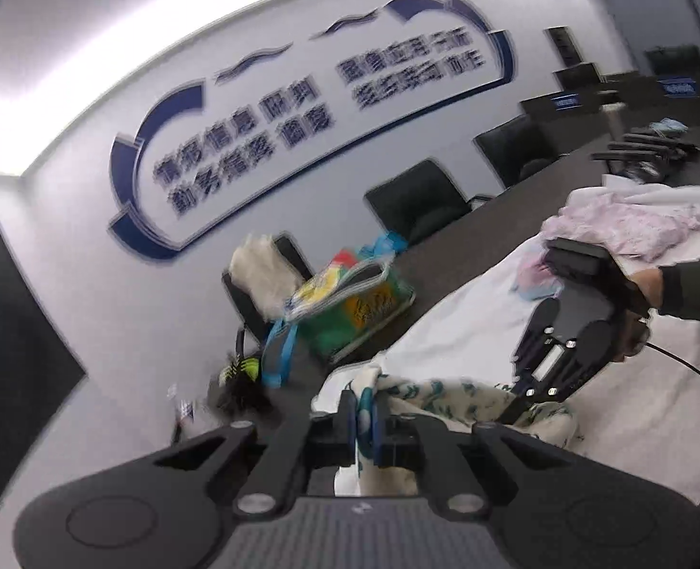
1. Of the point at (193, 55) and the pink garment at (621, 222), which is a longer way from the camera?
the point at (193, 55)
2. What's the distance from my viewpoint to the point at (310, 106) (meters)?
about 2.57 meters
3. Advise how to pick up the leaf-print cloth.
Pinch a loose fold or edge of the fabric and lift it slowly so it doesn't snag or drag other things along.
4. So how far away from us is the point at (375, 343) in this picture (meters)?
about 0.85 meters
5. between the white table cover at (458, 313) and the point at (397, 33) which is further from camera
the point at (397, 33)
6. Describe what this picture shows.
A tilted view of a meeting room shows black grippers handling a leaf-print cloth on a white-covered table, with bags, chairs and a wall bearing blue Chinese lettering behind.
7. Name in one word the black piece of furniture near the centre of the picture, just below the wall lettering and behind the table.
Chair
